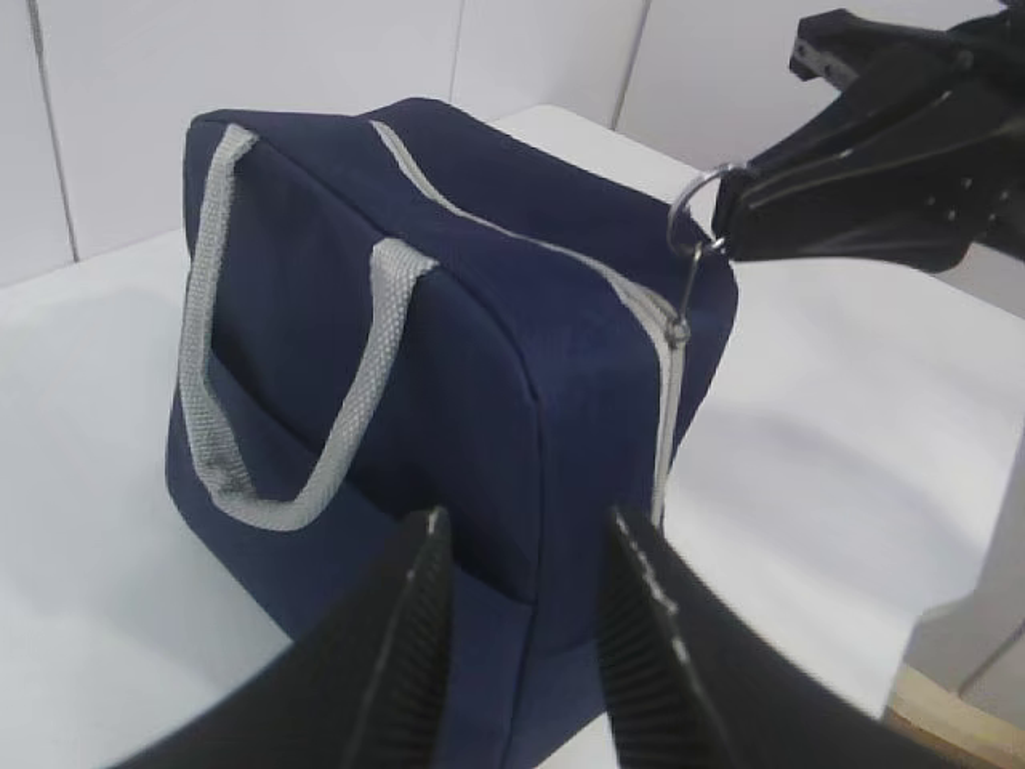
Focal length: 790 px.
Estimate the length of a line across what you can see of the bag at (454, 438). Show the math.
Real size: about 18.6 cm
Endpoints: (182, 346), (660, 508)
Apparent size = sqrt((660 - 182)^2 + (508 - 346)^2) = 505 px
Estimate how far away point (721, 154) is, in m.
1.12
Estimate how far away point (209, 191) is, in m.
0.28
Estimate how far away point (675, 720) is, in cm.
7.4
